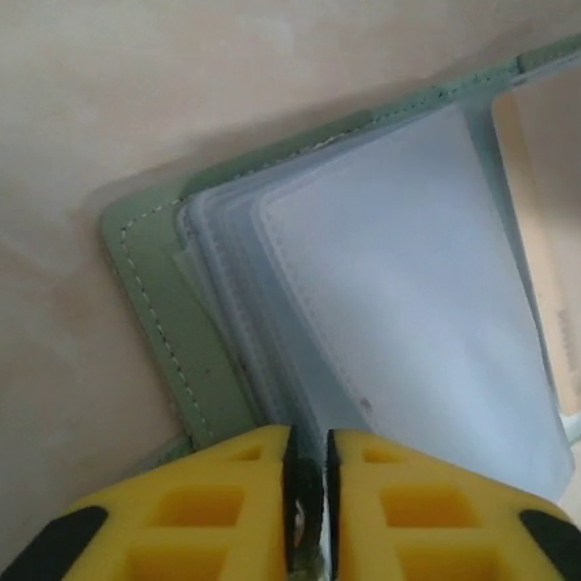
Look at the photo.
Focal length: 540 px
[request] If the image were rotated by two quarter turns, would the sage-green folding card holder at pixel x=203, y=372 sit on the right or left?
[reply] right
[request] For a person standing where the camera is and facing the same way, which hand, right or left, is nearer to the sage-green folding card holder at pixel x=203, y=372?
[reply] left
